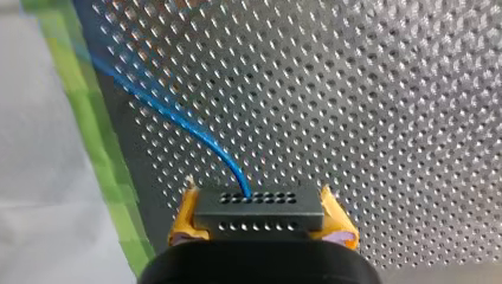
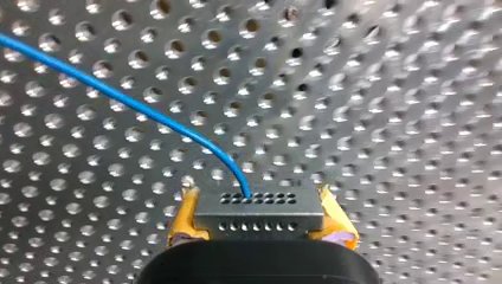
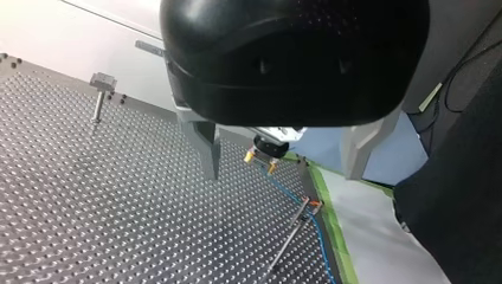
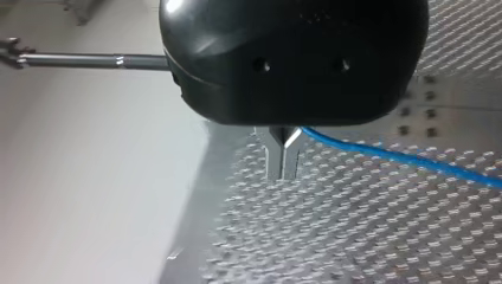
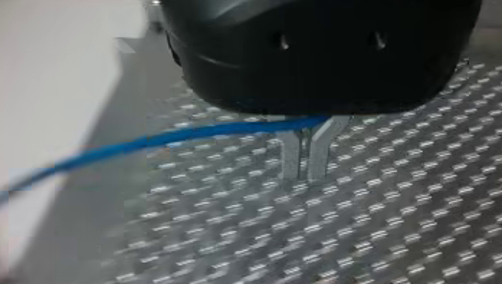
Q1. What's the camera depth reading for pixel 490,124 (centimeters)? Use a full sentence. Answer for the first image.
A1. The z-distance from the camera to pixel 490,124 is 37.0 cm.

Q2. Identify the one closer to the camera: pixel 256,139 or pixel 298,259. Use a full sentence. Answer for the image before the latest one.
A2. Pixel 256,139 and pixel 298,259 differ in depth, and the closer of them is pixel 298,259.

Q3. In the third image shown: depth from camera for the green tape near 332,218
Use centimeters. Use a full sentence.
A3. The camera sees the green tape near 332,218 at a depth of 87.1 cm.

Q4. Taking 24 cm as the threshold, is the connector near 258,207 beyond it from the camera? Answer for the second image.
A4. Nope

